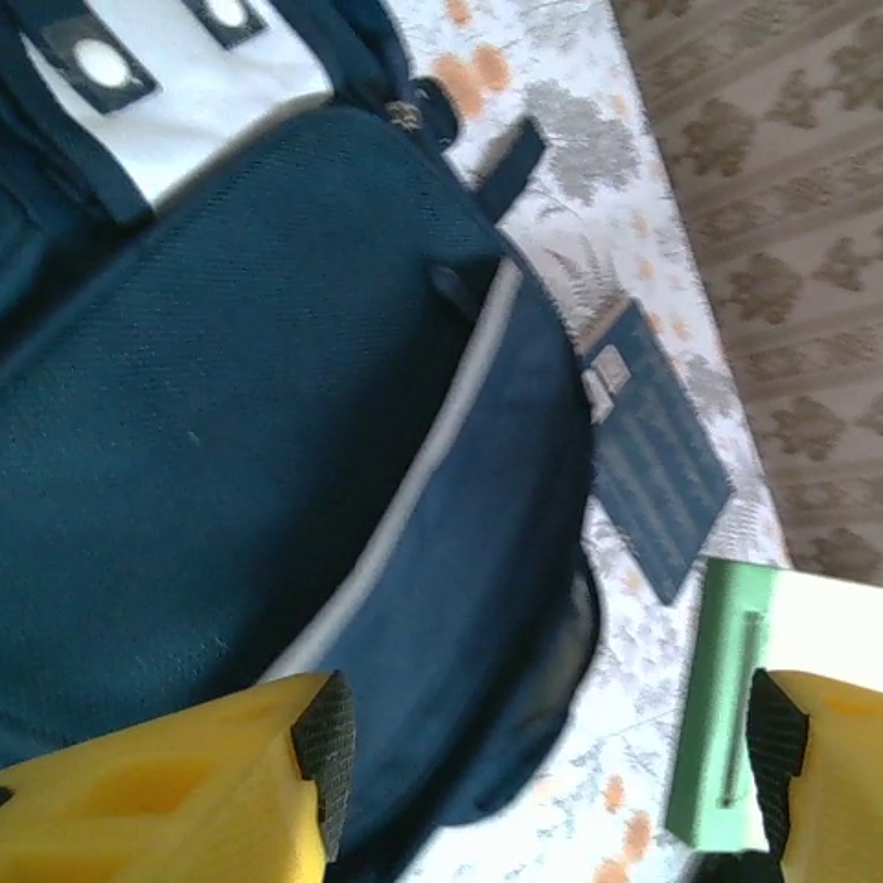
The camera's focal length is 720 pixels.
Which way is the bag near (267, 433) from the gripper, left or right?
Looks like left.

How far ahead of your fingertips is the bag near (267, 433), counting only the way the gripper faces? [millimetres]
About 130 millimetres.

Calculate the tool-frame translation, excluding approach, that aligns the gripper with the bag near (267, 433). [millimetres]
The gripper should go 86 millimetres left and 22 millimetres down.

